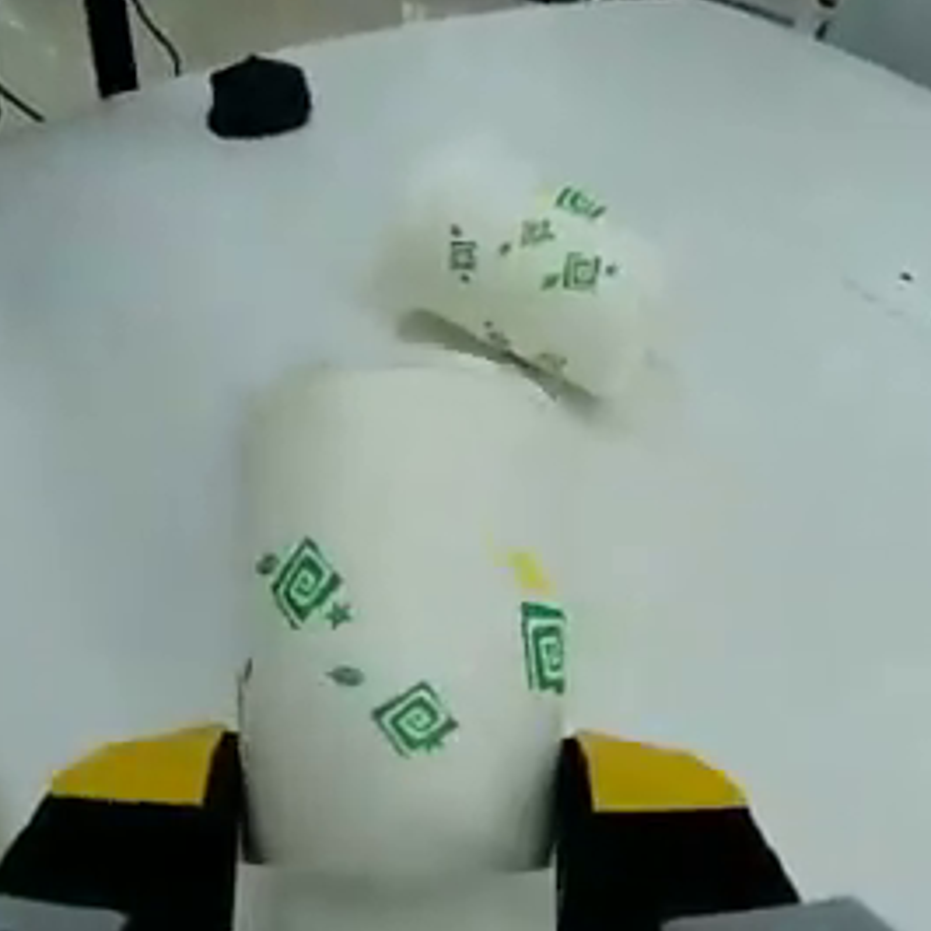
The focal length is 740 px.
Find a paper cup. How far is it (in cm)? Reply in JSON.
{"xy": [407, 617], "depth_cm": 9.9}
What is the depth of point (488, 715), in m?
0.094
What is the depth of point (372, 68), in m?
0.517
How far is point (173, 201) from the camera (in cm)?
35.2
